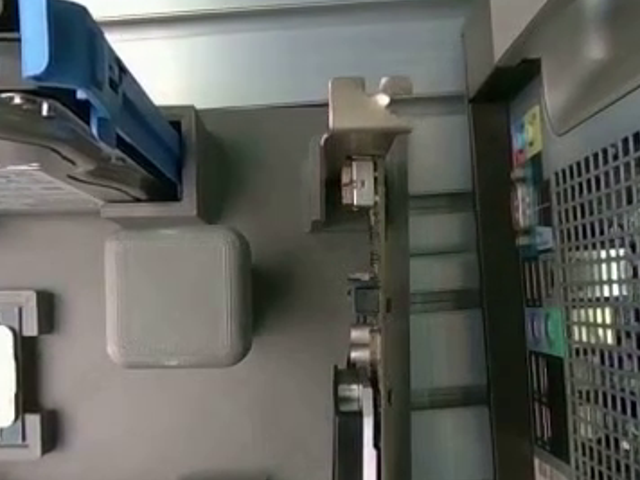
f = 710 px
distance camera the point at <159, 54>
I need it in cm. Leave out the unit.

29.6

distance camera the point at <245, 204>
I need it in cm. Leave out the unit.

28.7

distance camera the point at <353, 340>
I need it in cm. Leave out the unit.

21.5

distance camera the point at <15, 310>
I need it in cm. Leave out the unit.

26.9

